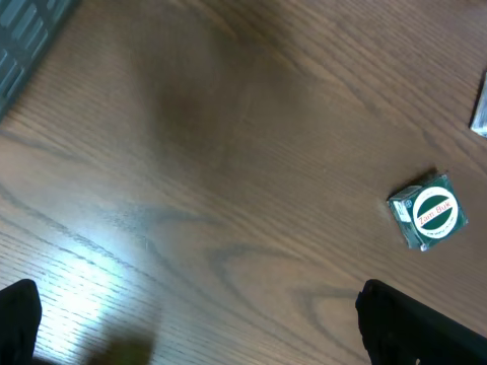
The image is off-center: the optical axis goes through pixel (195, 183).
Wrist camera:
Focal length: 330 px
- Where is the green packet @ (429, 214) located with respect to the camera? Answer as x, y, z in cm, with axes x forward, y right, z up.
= (35.2, 25.2, -3.4)
